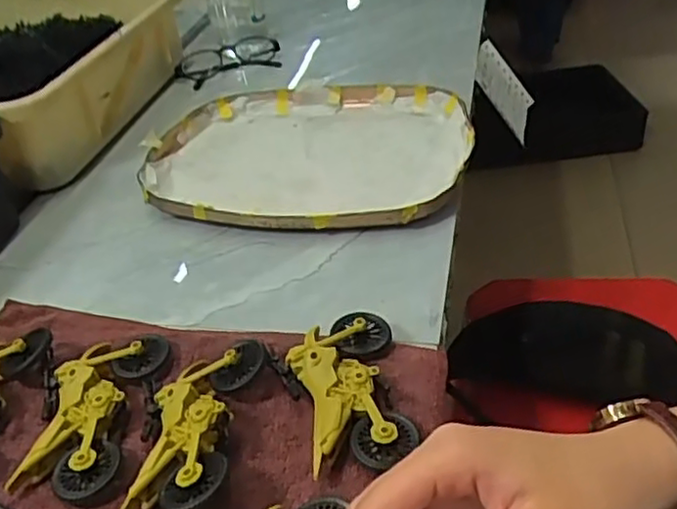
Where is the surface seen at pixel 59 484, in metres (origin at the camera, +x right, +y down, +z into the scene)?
(-0.148, 0.121, 0.359)

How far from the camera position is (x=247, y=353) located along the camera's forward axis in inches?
16.21

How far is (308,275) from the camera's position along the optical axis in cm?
50.9

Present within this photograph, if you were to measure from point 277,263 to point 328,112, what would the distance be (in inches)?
9.75

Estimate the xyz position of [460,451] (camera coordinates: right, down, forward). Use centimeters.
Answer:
(4.6, 7.4, 25.3)

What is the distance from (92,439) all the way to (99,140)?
0.389 metres

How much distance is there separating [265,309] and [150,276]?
101 millimetres

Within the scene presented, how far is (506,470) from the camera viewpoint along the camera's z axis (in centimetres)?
24.8

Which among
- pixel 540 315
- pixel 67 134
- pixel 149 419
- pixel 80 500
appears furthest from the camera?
pixel 540 315

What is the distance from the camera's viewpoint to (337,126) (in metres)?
0.693

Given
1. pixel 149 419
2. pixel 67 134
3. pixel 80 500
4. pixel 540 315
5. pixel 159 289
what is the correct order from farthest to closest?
1. pixel 540 315
2. pixel 67 134
3. pixel 159 289
4. pixel 149 419
5. pixel 80 500

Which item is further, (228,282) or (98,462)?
(228,282)

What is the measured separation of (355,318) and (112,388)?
0.507 ft

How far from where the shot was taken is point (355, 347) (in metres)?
0.418

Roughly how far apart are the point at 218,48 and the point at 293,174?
0.977 feet

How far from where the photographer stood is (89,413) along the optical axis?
390 mm

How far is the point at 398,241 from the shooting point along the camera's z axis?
0.536m

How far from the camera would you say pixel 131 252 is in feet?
1.824

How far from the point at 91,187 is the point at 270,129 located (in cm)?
18.2

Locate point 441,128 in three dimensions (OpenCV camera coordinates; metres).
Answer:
(0.099, -0.120, 0.648)

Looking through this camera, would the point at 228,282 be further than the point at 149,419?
Yes

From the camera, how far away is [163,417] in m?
0.386

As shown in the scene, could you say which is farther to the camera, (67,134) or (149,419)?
(67,134)
